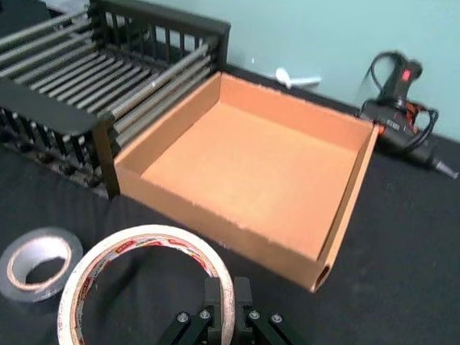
Input: If you measured straight from the silver tape at (46, 244) to the brown box at (257, 168) with a ruler, what would you get in centimetres? Digits only.
Output: 21.1
Input: Would you mind estimating how wide the brown box is in centimetres? Digits only.
Output: 20.3
Input: depth from camera for the white tape at (130, 239)
Use centimetres. Digits only.
Output: 18.5
